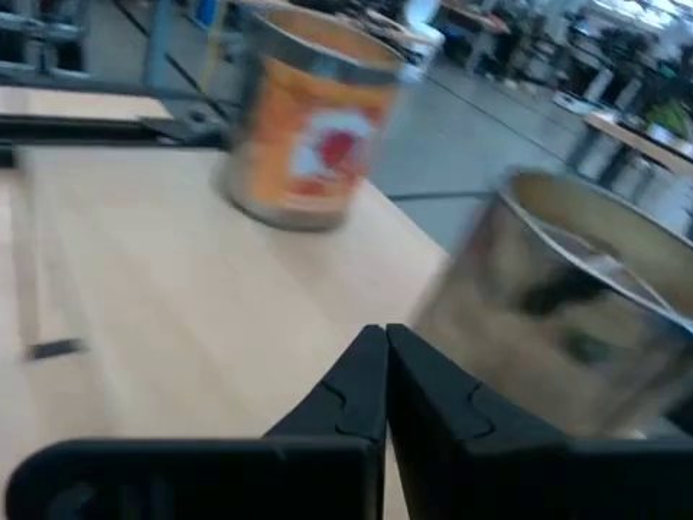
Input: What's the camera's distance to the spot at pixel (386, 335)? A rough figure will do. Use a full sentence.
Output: The spot at pixel (386, 335) is at a depth of 97 mm.
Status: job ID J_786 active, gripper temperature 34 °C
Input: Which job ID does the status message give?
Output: J_786
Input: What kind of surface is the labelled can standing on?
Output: A pale, wood-like tabletop
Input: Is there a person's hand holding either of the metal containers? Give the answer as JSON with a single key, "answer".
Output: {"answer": "no"}
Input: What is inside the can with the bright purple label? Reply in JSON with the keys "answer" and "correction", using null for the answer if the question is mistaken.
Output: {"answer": null, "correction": "The label on the can is orange, not purple."}
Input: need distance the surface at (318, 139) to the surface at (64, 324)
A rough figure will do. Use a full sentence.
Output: The real-world distance between the surface at (318, 139) and the surface at (64, 324) is approximately 237 mm.
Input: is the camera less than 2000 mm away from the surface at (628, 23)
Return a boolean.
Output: False
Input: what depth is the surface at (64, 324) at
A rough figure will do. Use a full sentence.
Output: The surface at (64, 324) has a depth from the camera of 321 mm.
